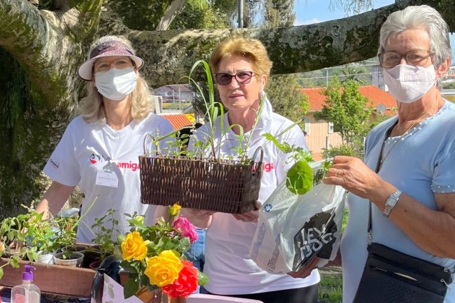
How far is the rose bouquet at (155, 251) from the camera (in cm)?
210.0
